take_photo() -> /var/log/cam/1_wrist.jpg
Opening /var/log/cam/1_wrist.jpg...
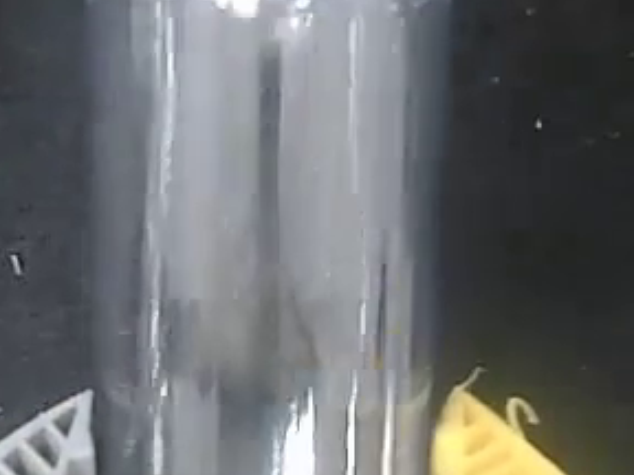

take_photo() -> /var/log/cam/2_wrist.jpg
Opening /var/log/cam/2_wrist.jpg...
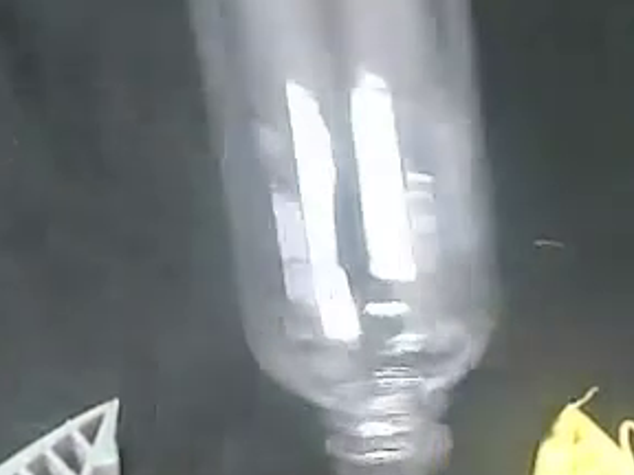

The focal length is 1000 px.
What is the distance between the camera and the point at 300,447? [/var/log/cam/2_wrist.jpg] ~21.2cm
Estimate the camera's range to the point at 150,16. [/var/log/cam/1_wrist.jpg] ~11.7cm
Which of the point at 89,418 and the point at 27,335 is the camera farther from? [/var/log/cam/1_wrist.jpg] the point at 27,335
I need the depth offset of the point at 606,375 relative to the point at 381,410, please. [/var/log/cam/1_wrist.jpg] ~4.0cm
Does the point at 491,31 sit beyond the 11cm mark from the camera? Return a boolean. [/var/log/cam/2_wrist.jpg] true
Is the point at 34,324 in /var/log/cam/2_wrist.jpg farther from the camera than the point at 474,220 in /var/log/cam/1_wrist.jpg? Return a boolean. true
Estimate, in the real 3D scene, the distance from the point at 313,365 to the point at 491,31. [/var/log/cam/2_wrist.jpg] ~7.4cm
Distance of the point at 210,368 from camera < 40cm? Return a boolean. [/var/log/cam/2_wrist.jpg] true
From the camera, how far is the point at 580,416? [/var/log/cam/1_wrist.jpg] ~15.8cm
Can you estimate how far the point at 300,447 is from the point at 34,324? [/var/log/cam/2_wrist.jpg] ~6.3cm
